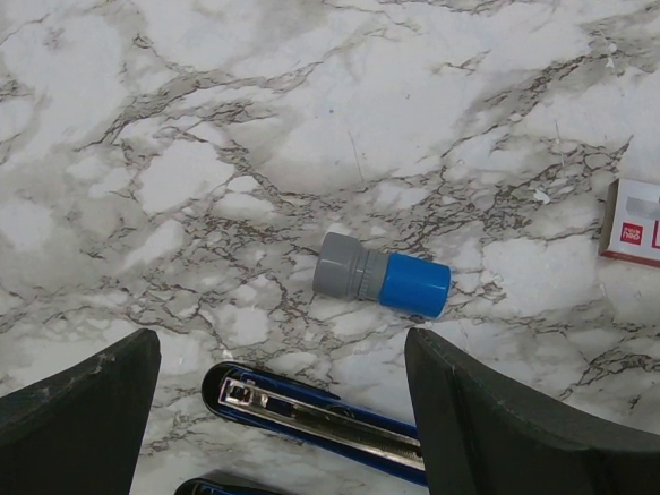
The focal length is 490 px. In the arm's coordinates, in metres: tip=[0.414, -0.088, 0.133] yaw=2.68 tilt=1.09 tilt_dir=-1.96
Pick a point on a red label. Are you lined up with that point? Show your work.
Red label: at (632, 235)
Spot straight below the gripper: (319, 359)
Gap right in the image: about 0.157 m
Gap up in the image: about 0.059 m
Image right, in the arm's axes = (cos(yaw), sin(yaw)) = (cos(2.68), sin(2.68)) = (-0.895, 0.445)
Image up, in the arm's axes = (-sin(yaw), cos(yaw)) = (-0.445, -0.895)
Move = gap right * image right + gap up * image up = 0.157 * (-0.895, 0.445) + 0.059 * (-0.445, -0.895) = (-0.167, 0.017) m
New position = tip + move = (0.414, -0.088) + (-0.167, 0.017) = (0.247, -0.071) m
Length of the move = sqrt((-0.167)^2 + 0.017^2) = 0.168 m
Lined up (within 0.02 m)? 0.168 >= 0.02, so no
